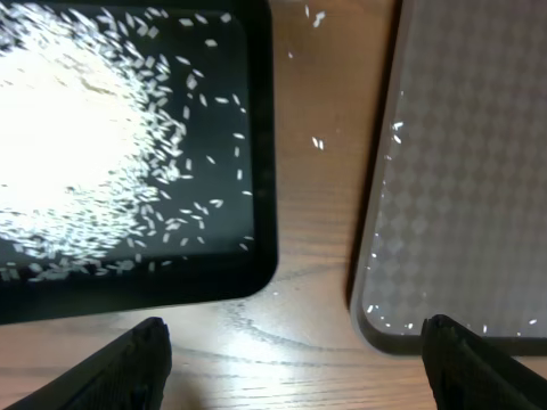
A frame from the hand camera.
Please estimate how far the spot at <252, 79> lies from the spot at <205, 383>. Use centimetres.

22.0 centimetres

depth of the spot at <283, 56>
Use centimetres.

24.8 centimetres

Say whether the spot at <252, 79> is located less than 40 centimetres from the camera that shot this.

yes

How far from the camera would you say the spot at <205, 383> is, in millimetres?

276 millimetres

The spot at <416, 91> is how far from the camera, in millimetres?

265 millimetres

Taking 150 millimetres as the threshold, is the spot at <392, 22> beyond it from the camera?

yes

